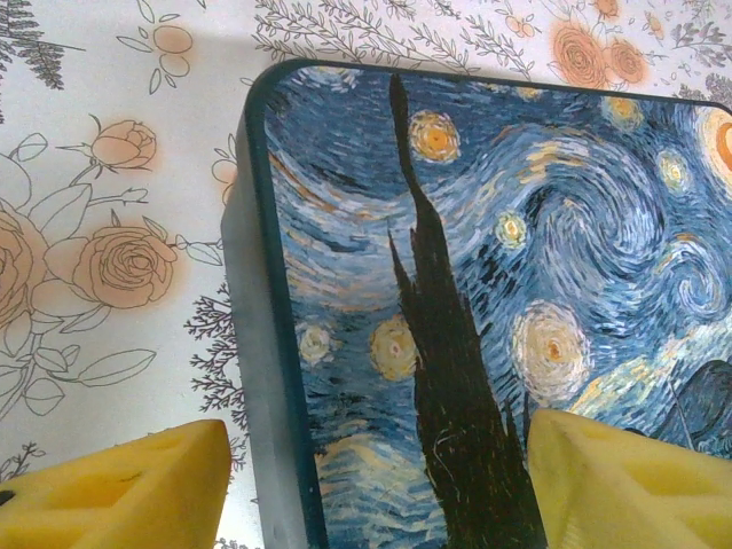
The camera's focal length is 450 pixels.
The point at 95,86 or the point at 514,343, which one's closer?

point at 514,343

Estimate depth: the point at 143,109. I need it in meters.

0.149

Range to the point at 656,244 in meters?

0.123

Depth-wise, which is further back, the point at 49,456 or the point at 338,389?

point at 49,456

